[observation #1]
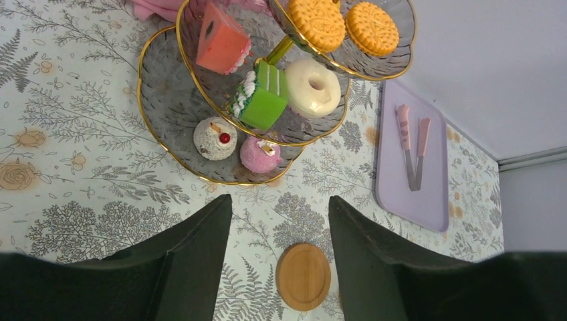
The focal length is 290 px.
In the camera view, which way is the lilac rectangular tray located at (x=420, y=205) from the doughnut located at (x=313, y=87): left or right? Right.
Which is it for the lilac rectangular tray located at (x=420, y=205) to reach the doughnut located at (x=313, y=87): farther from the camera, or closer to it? Closer.
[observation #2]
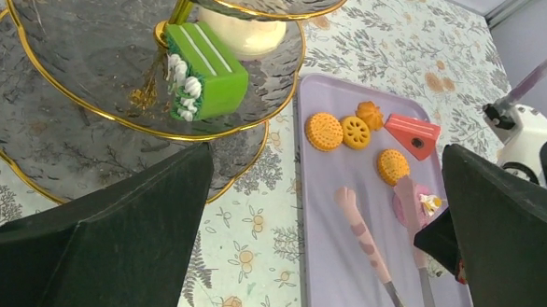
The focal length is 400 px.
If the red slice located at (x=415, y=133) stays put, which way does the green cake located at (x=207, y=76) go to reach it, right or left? Right.
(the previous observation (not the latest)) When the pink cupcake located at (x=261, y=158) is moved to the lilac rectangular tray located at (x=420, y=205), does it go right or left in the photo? Right.
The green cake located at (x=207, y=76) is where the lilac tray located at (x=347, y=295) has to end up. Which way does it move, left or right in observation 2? Left.
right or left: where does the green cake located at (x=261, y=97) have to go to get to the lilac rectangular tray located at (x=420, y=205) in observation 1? Right.
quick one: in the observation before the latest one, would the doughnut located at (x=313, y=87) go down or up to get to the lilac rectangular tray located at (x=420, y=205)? Down.
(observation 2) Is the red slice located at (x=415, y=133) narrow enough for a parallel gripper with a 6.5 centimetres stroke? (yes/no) Yes.
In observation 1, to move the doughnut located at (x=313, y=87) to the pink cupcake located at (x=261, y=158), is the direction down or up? Down.
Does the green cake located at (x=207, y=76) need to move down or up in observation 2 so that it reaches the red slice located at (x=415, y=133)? Down.
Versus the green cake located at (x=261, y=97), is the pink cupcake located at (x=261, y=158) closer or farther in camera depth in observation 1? Farther.
